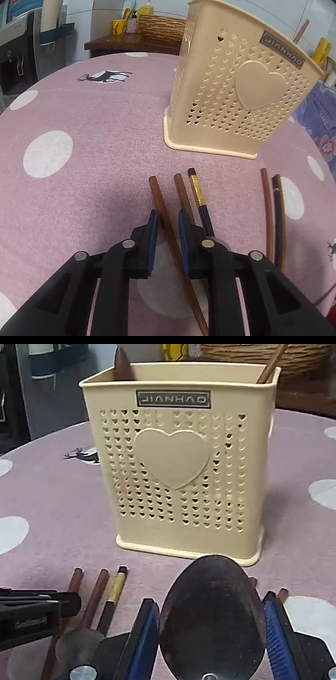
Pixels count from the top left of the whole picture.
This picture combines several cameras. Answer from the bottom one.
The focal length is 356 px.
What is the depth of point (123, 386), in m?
0.229
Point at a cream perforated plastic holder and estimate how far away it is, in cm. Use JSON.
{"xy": [179, 469], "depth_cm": 25.8}
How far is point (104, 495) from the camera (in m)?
0.402
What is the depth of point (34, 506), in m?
0.385
